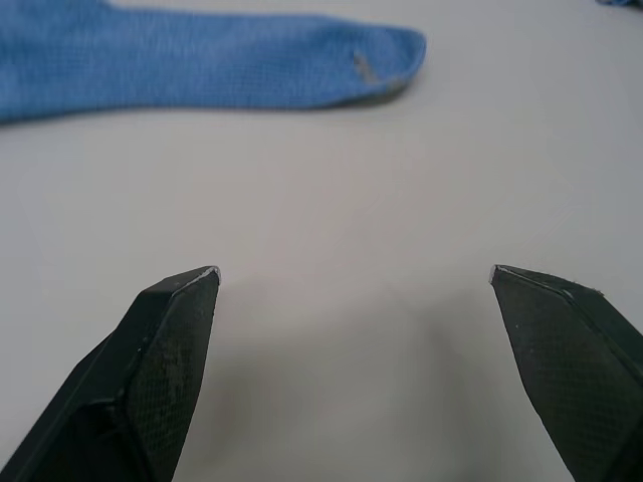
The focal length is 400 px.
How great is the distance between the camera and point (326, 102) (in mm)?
186

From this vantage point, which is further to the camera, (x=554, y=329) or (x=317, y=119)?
(x=317, y=119)

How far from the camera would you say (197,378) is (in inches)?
3.25

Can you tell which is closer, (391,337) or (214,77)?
(391,337)

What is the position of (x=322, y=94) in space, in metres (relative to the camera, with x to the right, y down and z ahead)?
(0.000, -0.067, 0.188)

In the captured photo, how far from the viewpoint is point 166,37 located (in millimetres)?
198

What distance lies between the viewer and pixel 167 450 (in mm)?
66

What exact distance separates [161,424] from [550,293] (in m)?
0.074

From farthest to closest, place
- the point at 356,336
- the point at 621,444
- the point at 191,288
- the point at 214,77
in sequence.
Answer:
the point at 214,77, the point at 356,336, the point at 191,288, the point at 621,444

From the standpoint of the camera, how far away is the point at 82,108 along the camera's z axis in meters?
0.170

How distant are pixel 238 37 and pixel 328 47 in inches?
1.78

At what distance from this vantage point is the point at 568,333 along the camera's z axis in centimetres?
7.0

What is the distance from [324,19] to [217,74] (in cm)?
6.1

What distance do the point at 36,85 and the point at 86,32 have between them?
40 millimetres

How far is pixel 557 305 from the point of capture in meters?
0.074

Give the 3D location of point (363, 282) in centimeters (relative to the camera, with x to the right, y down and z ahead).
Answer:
(1.4, 1.5, 13.5)

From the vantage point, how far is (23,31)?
0.180 metres

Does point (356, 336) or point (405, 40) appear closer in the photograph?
point (356, 336)

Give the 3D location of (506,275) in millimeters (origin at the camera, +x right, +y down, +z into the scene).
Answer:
(44, 9, 94)

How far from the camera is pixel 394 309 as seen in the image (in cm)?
13.0

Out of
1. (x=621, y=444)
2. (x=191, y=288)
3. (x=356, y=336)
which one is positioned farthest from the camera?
(x=356, y=336)

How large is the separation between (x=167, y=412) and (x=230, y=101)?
146 mm
